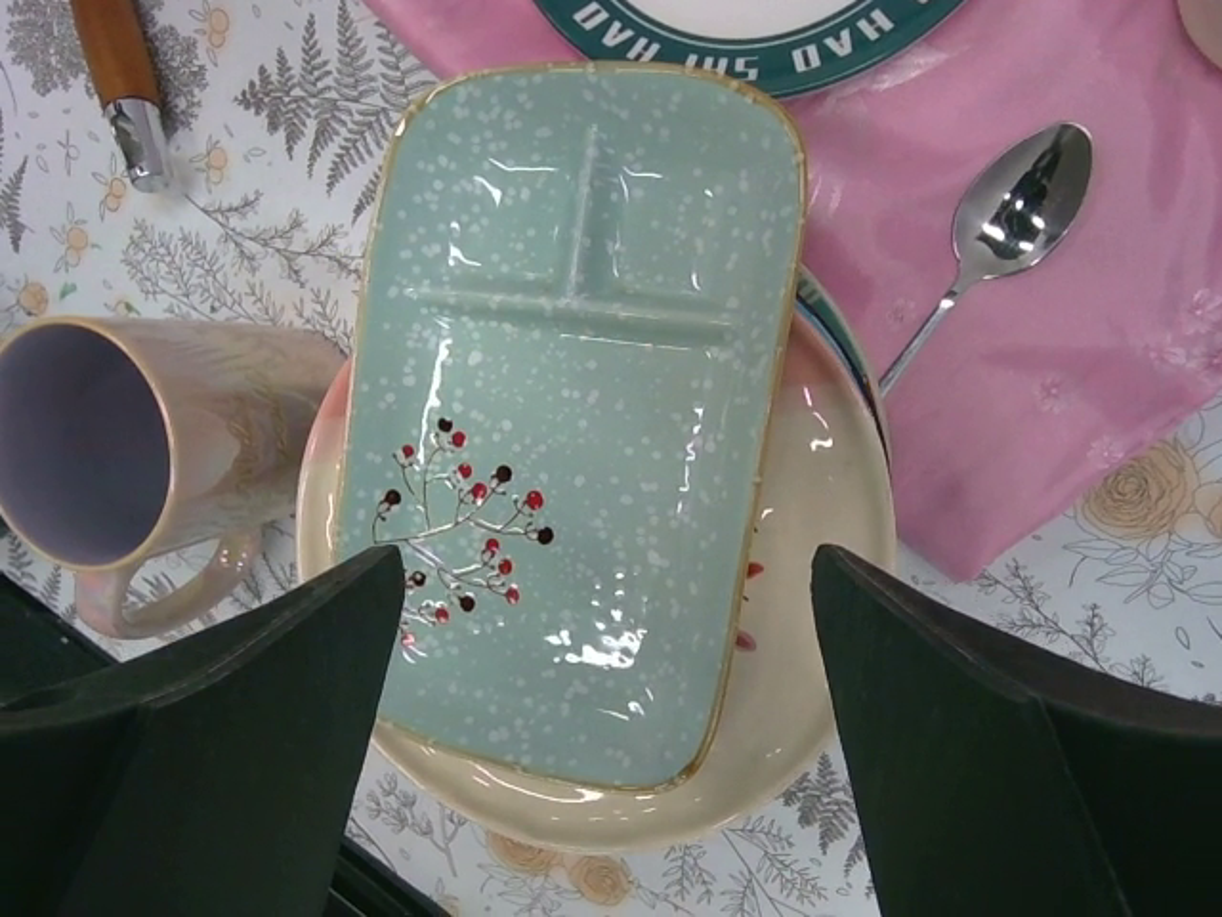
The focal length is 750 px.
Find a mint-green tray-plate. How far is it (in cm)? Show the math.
Location: (583, 249)
Edge pixels: (495, 762), (618, 66)
Size in the image = sqrt((618 - 495)^2 + (762 - 66)^2) = 707 px
Real size: about 21.6 cm
Depth = focal length * real size / size in the image = 750 * 21.6 / 707 = 22.9 cm
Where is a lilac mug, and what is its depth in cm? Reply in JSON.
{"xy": [96, 449], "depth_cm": 28.4}
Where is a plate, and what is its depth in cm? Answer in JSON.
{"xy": [783, 46], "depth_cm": 26.8}
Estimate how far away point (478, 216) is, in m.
0.24
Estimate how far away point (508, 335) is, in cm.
23.8
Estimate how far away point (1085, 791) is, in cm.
6.3
